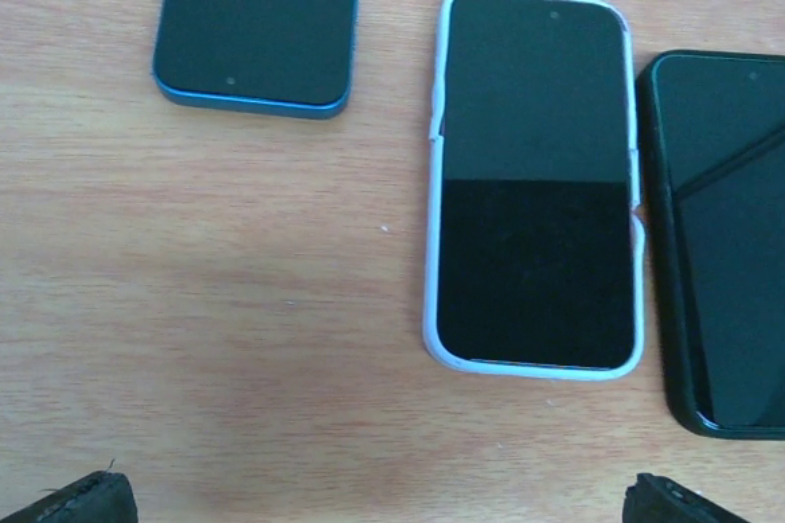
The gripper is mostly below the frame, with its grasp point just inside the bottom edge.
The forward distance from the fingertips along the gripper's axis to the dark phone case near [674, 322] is 9.8 cm.
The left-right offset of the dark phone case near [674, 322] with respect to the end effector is 10.4 cm to the right.
